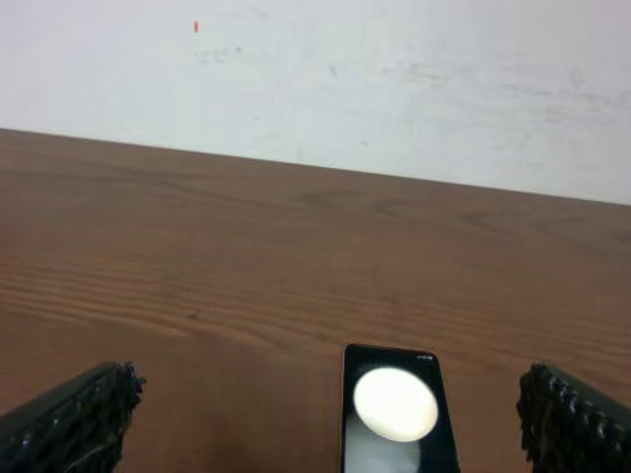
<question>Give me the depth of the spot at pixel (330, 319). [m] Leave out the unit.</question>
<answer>0.347</answer>
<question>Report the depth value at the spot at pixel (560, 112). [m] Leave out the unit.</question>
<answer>0.550</answer>
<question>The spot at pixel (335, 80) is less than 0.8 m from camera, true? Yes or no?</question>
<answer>Yes.</answer>
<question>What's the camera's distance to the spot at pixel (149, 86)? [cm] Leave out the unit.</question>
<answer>57.0</answer>
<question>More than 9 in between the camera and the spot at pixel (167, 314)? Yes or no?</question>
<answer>Yes.</answer>
